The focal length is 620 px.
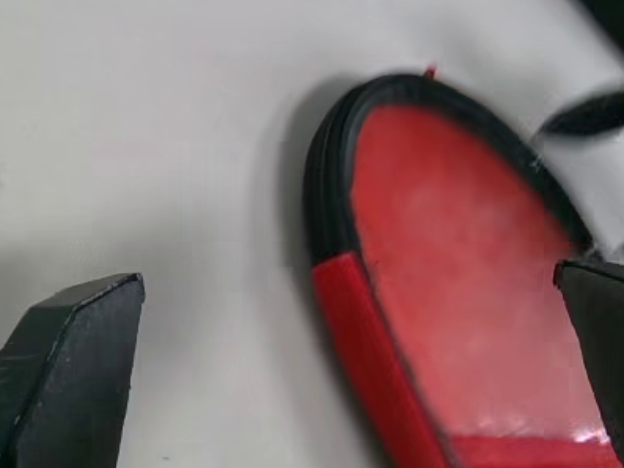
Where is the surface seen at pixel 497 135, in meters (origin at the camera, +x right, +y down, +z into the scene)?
(0.086, -0.046, 0.292)

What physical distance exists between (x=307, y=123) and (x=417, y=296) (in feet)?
0.23

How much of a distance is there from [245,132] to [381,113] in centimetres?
6.5

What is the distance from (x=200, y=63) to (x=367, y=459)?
0.418ft

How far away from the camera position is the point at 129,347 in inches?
3.71

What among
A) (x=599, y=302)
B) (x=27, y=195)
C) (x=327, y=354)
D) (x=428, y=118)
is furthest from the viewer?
(x=428, y=118)

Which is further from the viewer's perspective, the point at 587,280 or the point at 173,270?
the point at 173,270

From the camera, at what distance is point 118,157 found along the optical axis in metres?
0.15

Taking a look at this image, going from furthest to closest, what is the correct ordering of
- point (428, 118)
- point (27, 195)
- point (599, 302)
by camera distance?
point (428, 118)
point (27, 195)
point (599, 302)

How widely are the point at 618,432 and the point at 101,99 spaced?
13.8cm

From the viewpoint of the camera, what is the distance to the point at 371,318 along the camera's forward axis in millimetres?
161

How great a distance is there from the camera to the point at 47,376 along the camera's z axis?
0.07 metres

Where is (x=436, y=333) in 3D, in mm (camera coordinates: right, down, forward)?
(39, 32, 200)

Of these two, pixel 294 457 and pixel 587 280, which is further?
pixel 294 457

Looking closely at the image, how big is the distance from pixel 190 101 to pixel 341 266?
0.222 ft

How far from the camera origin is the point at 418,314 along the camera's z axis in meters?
0.20

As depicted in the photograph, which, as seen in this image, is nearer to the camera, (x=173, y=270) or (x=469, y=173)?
(x=173, y=270)

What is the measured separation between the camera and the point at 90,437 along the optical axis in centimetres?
7.6

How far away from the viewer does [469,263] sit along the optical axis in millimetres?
235

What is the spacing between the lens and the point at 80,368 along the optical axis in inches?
2.92

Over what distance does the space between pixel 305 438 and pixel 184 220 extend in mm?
64

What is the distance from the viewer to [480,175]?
27.7 cm

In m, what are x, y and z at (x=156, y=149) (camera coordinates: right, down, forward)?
(-0.042, -0.023, 0.165)
